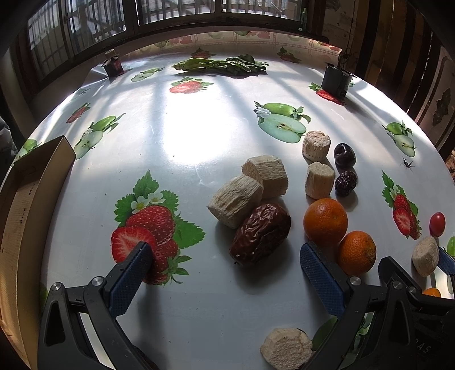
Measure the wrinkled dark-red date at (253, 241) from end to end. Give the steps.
True span: about 4.2 cm
Endpoints: (236, 262), (283, 208)
Span in pixels = sqrt((283 - 236)^2 + (262 - 208)^2) = 72 px
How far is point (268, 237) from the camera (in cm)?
9.5
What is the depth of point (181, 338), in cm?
7.7
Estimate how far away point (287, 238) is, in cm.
11.6
